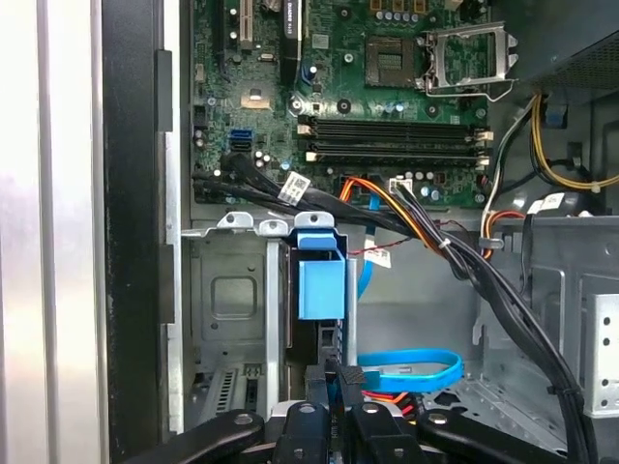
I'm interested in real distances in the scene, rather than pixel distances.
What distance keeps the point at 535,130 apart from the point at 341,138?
158 millimetres

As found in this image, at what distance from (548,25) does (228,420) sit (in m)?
0.32

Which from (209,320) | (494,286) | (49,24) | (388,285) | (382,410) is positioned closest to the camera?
(382,410)

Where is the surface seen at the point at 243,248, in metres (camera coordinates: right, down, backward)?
(-0.053, 0.010, -0.320)

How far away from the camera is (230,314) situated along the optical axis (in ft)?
1.05

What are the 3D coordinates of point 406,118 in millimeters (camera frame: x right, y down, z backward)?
(82, -98, -317)

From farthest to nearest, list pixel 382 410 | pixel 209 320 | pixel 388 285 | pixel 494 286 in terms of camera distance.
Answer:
1. pixel 388 285
2. pixel 209 320
3. pixel 494 286
4. pixel 382 410

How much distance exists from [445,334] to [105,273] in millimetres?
295

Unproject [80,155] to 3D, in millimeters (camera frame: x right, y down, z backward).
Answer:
(-84, -30, -141)

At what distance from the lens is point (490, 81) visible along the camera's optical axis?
0.984 feet

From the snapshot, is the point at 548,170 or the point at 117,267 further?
the point at 548,170

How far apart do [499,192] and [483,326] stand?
0.370ft

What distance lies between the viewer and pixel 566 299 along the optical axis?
0.792ft

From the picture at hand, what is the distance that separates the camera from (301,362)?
0.17 meters

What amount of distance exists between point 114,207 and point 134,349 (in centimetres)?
5.5

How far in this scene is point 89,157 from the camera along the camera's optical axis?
0.465 feet

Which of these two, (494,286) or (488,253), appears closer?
(494,286)

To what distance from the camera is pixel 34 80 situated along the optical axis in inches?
5.43

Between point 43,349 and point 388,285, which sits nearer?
point 43,349

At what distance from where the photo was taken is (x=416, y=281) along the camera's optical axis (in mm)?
342

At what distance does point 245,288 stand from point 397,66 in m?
0.22

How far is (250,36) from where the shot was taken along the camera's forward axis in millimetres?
286

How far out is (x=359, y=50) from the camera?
1.018ft
